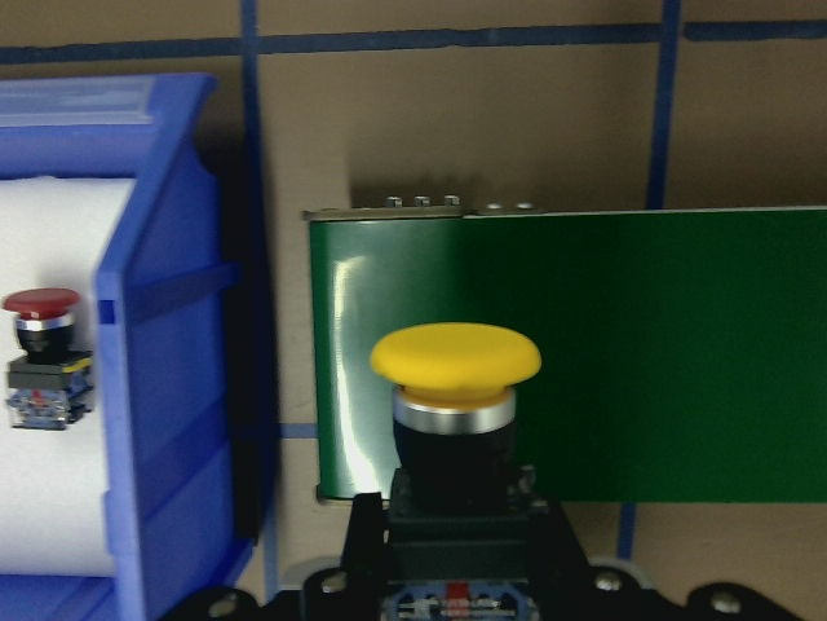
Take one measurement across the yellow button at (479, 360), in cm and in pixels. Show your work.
True size ~ 4.1 cm
Opposite edges: (374, 368), (539, 357)
Size in the image = sqrt((539 - 374)**2 + (368 - 357)**2) = 165 px
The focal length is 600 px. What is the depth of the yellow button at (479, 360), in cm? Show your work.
Depth = focal length * true size / size in the image = 600 * 4.1 / 165 = 14.9 cm
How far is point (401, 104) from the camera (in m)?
0.352
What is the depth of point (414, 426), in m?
0.136
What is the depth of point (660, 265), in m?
0.292
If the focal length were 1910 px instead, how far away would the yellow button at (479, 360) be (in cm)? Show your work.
Depth = focal length * true size / size in the image = 1910 * 4.1 / 165 = 47.5 cm
